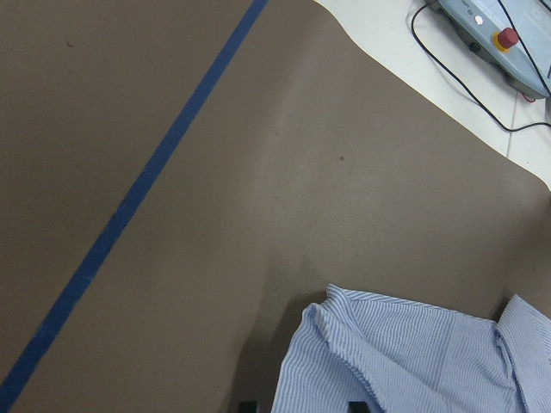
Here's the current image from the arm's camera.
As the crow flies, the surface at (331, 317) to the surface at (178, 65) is 21 centimeters.
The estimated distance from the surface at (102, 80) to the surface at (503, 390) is 39 centimeters.
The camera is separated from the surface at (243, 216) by 28 centimeters.
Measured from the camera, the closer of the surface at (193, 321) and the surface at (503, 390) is the surface at (193, 321).
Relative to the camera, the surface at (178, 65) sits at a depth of 29 centimeters.
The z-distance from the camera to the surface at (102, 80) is 26 centimeters.
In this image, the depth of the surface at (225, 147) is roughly 29 centimeters.
